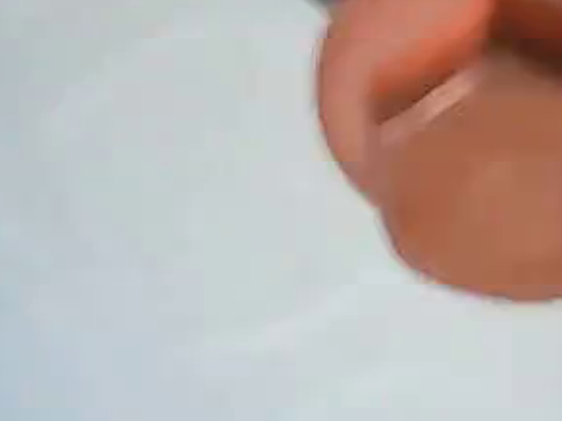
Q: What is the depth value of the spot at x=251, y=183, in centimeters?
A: 28 centimeters
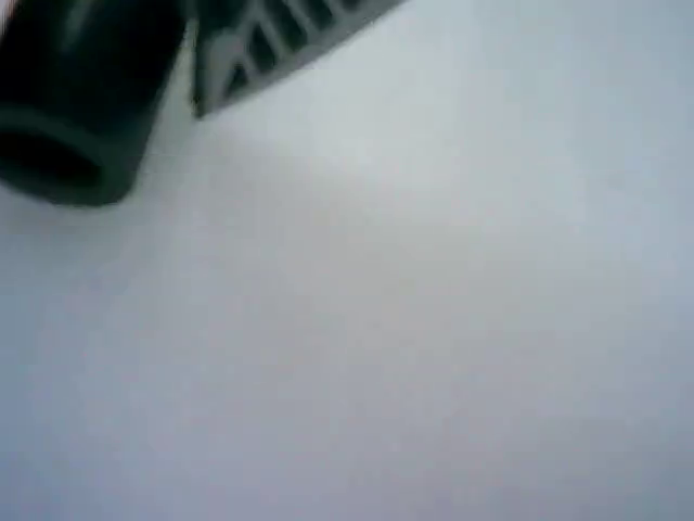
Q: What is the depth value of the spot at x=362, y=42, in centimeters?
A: 12 centimeters
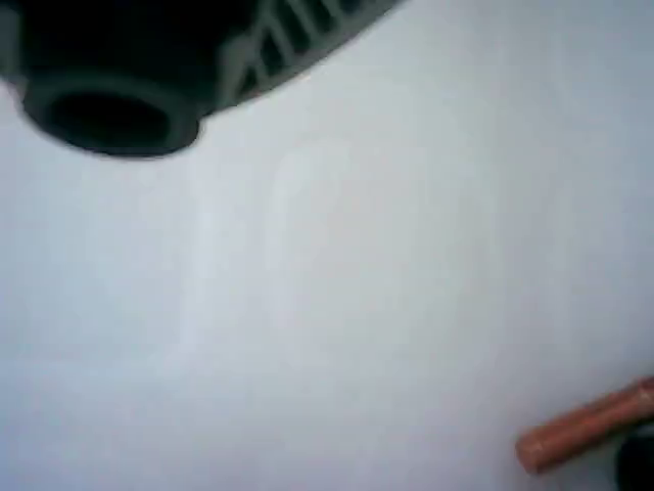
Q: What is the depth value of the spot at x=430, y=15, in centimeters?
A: 22 centimeters
